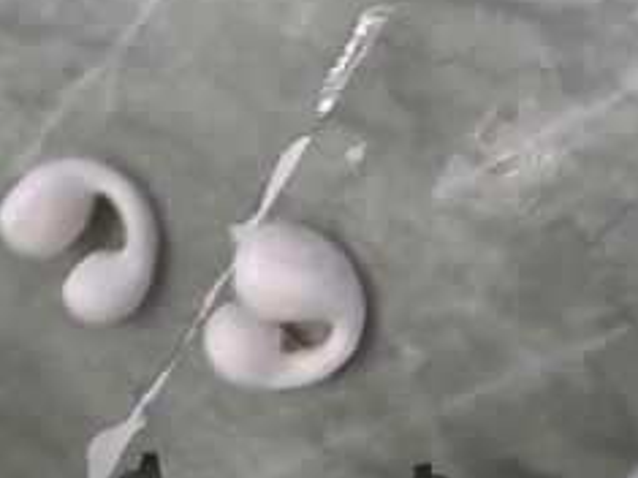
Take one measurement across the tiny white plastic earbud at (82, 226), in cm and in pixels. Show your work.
Real size ≈ 2.7 cm
Edges: (32, 172), (145, 293)
Size in pixels = √((145 - 32)² + (293 - 172)²) = 166 px
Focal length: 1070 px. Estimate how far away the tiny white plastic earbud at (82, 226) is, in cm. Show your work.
Depth = focal length × real size / size in pixels = 1070 × 2.7 / 166 = 17.4 cm
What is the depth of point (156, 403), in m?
0.192
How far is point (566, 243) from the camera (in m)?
0.149
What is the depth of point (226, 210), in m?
0.172
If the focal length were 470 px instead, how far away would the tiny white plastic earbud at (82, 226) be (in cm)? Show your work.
Depth = focal length × real size / size in pixels = 470 × 2.7 / 166 = 7.6 cm
